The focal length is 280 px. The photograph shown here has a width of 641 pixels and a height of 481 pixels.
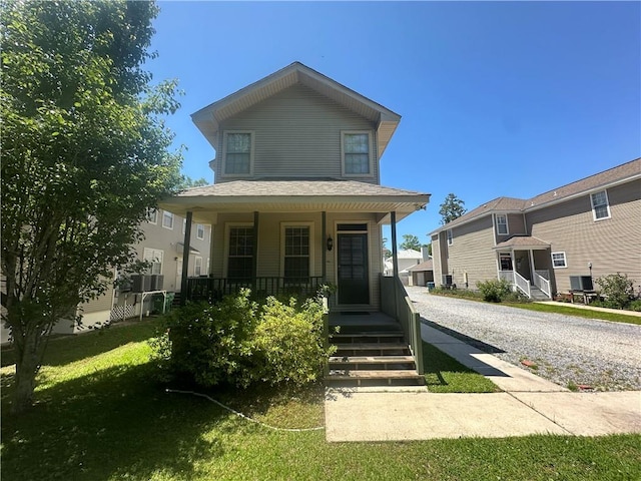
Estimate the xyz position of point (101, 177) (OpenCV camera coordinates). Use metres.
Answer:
(-3.33, -0.95, 4.25)

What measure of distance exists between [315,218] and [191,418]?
5.85 m

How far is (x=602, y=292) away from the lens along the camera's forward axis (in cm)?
1507

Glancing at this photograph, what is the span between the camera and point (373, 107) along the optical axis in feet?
29.0

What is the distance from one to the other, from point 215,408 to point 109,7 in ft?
23.2

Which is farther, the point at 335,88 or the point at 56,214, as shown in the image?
the point at 335,88

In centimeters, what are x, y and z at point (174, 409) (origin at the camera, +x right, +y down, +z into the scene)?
(-226, 262, 433)

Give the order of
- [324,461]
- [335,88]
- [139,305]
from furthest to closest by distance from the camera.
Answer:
[139,305] > [335,88] > [324,461]

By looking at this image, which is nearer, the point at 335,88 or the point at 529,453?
the point at 529,453

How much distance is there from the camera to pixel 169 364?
17.0 ft

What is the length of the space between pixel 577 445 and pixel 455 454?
4.91ft

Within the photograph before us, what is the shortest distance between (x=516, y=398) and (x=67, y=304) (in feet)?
24.6

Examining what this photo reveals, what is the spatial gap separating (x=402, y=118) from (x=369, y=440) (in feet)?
27.9

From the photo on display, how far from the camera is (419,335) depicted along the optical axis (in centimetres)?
524

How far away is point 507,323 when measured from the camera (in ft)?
37.2

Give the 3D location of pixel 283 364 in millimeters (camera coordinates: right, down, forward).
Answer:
(-630, 2132, 4812)

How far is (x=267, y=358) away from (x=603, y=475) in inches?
166

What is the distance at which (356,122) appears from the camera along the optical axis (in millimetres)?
9312

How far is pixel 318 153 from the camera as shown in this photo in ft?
29.9

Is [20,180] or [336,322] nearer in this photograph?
[20,180]

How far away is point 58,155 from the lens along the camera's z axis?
3.84 m

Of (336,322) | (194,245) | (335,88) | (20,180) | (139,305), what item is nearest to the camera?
(20,180)

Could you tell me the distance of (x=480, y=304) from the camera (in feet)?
59.6
